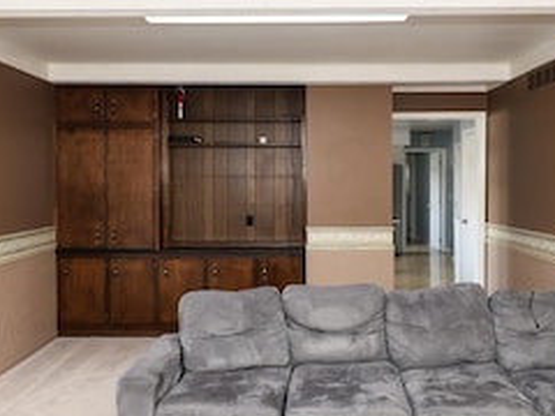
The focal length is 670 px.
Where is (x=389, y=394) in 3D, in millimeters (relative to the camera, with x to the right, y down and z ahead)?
(543, 894, 3219)

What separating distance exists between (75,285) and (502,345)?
13.6 feet

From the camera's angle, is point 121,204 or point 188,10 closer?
point 188,10

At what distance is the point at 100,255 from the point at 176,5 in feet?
10.7

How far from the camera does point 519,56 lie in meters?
5.81

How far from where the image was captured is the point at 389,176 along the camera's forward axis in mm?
6376

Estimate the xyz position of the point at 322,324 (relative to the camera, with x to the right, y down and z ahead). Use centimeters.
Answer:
(26, 66, 379)

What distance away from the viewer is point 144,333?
633 centimetres

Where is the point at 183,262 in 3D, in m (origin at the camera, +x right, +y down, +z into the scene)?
(-0.88, 0.50, 6.32)

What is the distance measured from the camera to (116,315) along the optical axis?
6.35m

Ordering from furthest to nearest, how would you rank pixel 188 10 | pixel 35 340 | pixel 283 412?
pixel 35 340 → pixel 188 10 → pixel 283 412

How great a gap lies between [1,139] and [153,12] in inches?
81.2

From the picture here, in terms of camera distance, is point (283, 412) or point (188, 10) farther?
point (188, 10)

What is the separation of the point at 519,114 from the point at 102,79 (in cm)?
381

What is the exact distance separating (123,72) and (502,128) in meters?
3.65

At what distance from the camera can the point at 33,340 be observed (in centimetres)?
575

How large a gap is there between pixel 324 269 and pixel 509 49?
2.61 meters

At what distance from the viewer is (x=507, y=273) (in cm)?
628

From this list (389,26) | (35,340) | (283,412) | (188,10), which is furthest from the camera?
(35,340)

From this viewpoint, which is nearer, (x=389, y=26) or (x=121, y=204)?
(x=389, y=26)

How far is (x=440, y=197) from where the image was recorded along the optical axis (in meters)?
12.6

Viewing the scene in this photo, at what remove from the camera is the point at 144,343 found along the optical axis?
20.1 ft

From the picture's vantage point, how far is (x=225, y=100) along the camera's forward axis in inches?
256
